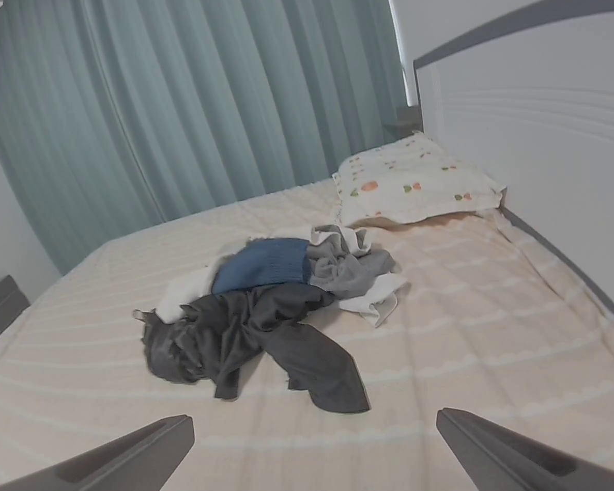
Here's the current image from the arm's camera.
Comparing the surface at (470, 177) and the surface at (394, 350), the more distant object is the surface at (470, 177).
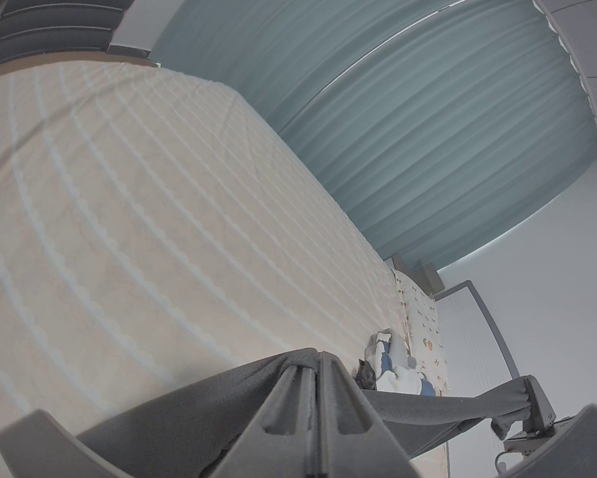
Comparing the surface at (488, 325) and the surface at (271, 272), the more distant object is the surface at (488, 325).
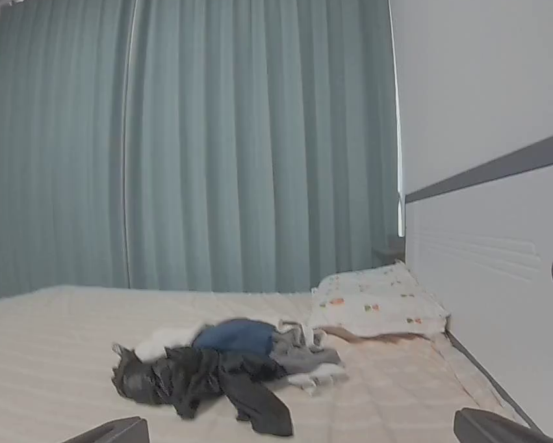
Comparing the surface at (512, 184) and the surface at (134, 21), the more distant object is the surface at (134, 21).
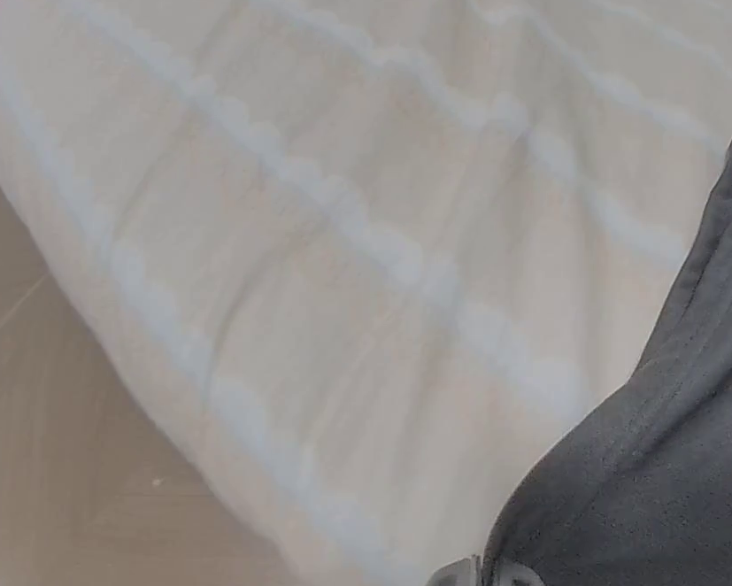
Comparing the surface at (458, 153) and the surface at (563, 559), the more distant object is the surface at (458, 153).
